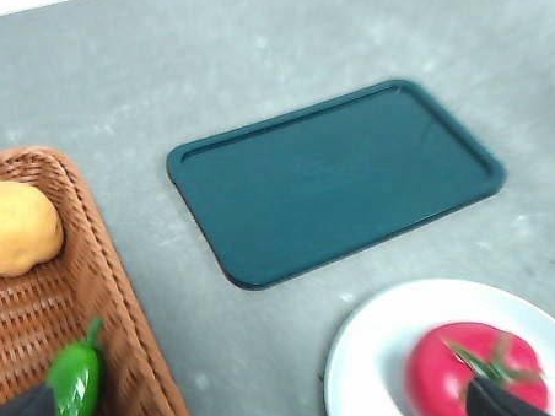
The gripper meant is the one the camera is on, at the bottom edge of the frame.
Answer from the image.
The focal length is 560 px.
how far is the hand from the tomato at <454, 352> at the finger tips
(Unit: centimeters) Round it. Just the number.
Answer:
25
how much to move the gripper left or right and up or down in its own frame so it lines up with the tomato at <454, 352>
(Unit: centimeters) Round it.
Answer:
right by 12, then down by 10
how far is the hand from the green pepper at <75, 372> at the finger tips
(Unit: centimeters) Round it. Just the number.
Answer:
23
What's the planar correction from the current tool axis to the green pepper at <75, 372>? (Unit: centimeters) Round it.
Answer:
left by 11, then down by 10
